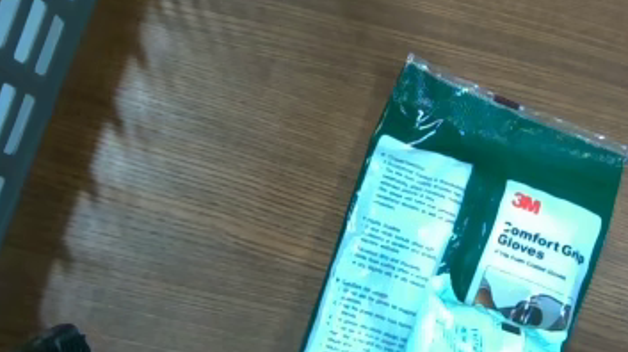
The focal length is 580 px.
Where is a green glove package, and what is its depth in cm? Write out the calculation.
Position in the image: (486, 192)
Opposite edges: (333, 261), (564, 339)
Size in pixels = sqrt((564 - 333)^2 + (339 - 261)^2) = 244 px
True size ≈ 12.5 cm
Distance from the camera = focal length * true size / size in pixels = 580 * 12.5 / 244 = 29.7 cm
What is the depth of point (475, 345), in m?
0.26
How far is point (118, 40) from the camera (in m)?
0.30
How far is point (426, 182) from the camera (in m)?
0.30
